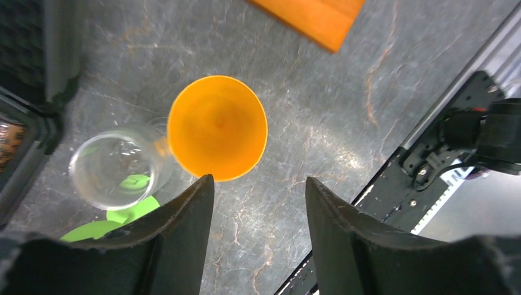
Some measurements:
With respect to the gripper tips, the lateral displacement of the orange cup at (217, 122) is 5.8 centimetres left.
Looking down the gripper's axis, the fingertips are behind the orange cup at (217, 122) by 16.7 centimetres.
